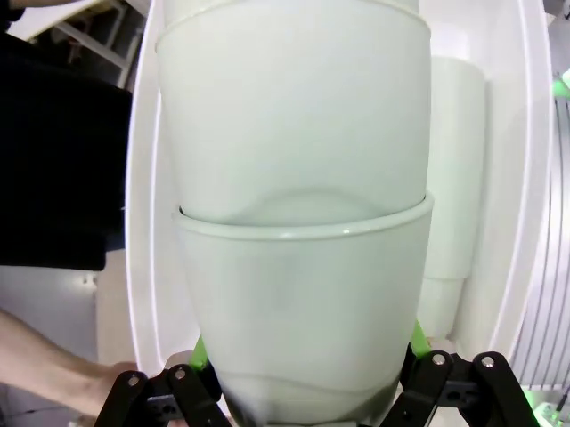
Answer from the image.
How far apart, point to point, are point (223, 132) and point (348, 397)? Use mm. Straight line: 80 mm.
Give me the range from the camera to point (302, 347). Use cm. About 7.5 cm.
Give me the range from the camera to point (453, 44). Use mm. 402 mm.
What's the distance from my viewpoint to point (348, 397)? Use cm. Depth: 8.5 cm.
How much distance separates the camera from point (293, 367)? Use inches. Approximately 3.1 in.
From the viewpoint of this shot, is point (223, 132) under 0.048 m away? no
